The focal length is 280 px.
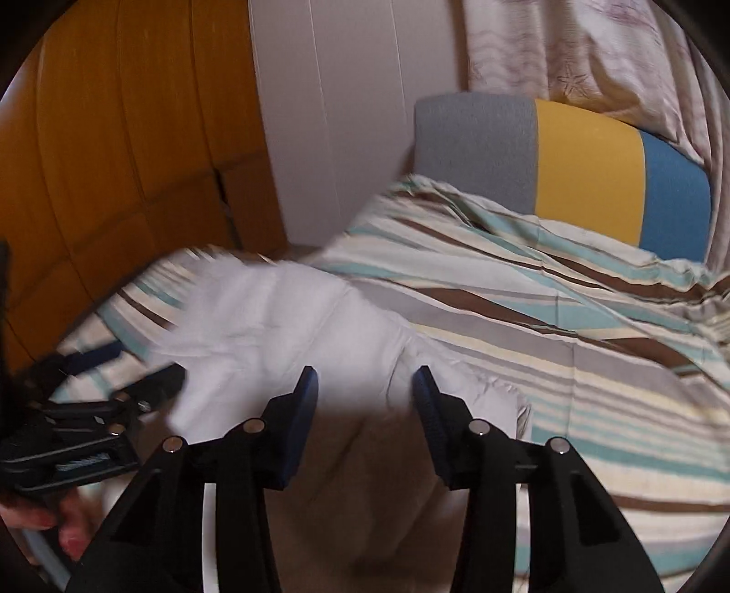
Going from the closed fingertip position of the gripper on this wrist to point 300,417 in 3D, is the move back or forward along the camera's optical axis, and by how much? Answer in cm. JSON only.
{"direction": "back", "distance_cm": 4.2}

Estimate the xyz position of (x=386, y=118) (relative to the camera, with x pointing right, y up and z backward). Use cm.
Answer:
(9.3, 79.4, -100.2)

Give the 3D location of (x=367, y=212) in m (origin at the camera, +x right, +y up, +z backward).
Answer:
(0.008, 0.228, -0.664)

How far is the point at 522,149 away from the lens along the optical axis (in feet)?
2.00

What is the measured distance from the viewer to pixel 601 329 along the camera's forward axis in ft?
0.96

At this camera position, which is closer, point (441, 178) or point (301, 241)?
point (441, 178)

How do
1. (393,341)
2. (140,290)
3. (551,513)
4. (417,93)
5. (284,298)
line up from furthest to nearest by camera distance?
(417,93), (140,290), (284,298), (393,341), (551,513)

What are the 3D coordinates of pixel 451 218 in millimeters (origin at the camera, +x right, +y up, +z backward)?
(212, 214, -644)

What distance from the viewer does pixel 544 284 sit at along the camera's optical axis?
1.281ft

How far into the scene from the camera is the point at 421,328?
321 millimetres

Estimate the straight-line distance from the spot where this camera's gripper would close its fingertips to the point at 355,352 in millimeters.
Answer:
16

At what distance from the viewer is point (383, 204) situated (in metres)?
0.69

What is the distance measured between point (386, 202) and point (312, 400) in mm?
670

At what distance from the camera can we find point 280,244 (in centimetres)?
168.8

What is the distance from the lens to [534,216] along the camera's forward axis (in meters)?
0.64

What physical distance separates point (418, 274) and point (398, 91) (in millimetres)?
953

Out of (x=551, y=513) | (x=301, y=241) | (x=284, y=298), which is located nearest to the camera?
(x=551, y=513)

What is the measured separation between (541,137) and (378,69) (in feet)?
2.43

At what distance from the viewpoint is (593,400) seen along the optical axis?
0.684 ft

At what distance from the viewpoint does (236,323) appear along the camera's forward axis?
6.20 inches

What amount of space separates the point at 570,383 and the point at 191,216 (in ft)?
4.67

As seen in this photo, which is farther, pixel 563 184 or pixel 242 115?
pixel 242 115

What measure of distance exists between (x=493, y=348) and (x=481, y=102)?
75.7 cm

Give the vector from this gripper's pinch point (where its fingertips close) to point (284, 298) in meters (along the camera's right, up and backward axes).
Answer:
(-0.048, 0.041, -0.030)

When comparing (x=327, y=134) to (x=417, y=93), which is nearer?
(x=417, y=93)

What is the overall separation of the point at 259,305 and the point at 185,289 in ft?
1.33

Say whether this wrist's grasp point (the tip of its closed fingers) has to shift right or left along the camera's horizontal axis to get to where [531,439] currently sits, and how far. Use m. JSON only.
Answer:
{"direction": "right", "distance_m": 0.149}
